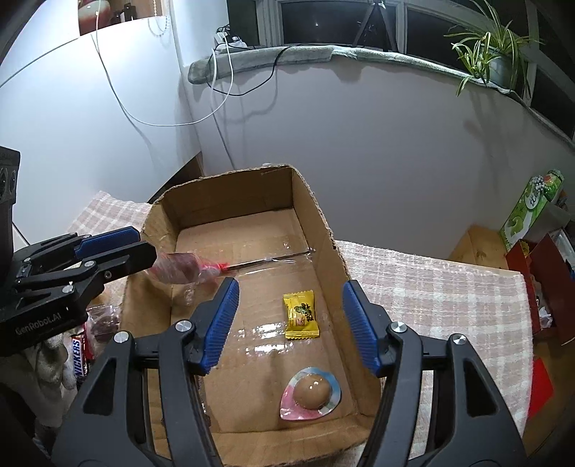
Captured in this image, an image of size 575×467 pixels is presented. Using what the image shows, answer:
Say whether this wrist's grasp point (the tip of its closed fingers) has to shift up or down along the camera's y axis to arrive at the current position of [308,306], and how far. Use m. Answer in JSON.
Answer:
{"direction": "down", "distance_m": 0.031}

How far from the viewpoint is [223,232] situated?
9.96 inches

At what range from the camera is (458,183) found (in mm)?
475

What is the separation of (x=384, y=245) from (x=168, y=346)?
0.775 meters

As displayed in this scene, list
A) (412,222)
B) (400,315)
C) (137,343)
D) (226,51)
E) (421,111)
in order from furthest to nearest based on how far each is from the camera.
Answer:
(412,222), (226,51), (421,111), (400,315), (137,343)

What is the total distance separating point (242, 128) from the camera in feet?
1.972

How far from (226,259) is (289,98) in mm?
455

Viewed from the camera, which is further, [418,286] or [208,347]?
[418,286]

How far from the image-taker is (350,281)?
110 millimetres

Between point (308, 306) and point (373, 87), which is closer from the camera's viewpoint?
point (308, 306)

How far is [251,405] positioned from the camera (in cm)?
12.7

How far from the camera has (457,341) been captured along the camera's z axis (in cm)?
5.8

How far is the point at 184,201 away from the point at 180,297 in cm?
11.0

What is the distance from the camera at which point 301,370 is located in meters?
0.146

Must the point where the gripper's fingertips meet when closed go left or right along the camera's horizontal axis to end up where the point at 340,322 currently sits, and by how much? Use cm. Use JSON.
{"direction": "right", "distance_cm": 3.9}

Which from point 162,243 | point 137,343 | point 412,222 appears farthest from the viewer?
point 412,222

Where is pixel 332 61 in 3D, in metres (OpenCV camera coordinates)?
(0.100, -0.374, 0.392)

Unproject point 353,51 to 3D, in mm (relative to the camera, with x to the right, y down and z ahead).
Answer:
(139, -378, 352)

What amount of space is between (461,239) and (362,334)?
29.78 inches

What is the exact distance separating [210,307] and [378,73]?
0.529 meters

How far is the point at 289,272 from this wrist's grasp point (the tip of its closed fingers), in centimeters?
8.4

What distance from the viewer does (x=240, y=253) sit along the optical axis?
0.231m

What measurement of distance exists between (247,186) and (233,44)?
2.039ft

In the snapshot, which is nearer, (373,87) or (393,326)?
(393,326)

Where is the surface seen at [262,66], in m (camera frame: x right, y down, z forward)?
(-0.066, -0.400, 0.444)

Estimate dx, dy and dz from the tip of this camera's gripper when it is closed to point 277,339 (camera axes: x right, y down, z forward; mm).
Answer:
(-10, 57, 38)

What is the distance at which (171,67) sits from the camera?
0.455m
